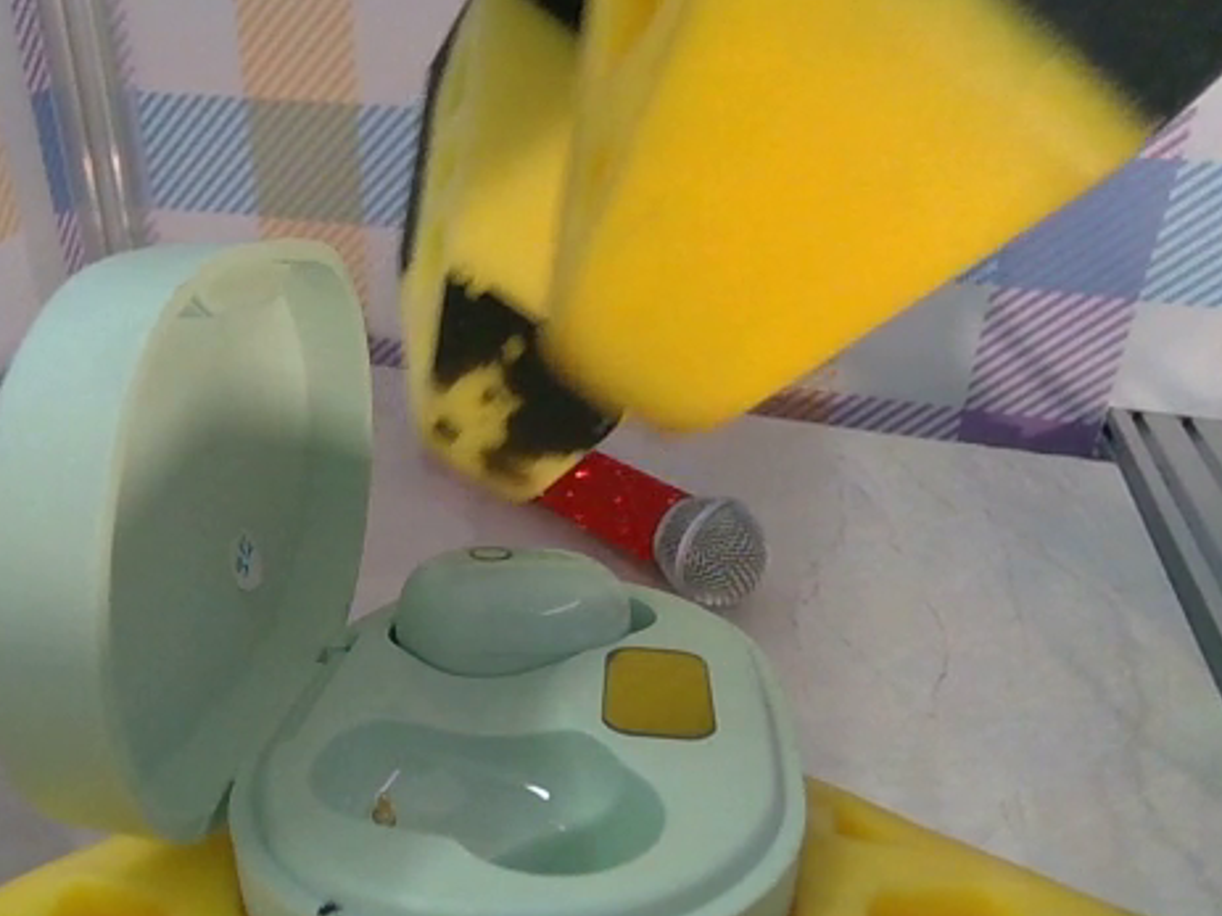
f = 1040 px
Q: For a time-of-flight sensor at the lens, would the earbud @ (x=489, y=611) or the red glittery cylinder @ (x=605, y=494) return its echo later? Answer the earbud @ (x=489, y=611) or the red glittery cylinder @ (x=605, y=494).
Options: the earbud | the red glittery cylinder
A: the red glittery cylinder
Q: With one ping from a sonar on the camera, would it pick up the echo off the red glittery cylinder @ (x=605, y=494) after the one off the earbud @ (x=489, y=611)?
Options: no | yes
A: yes
